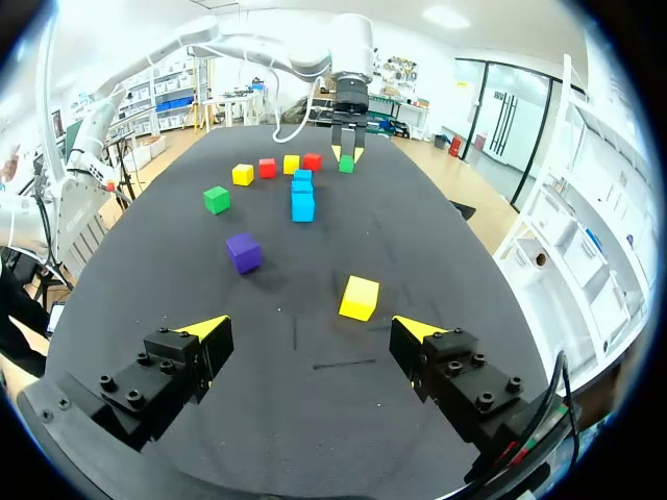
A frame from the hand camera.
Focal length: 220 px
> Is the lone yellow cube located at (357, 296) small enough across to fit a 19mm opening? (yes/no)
no
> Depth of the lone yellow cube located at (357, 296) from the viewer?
0.195m
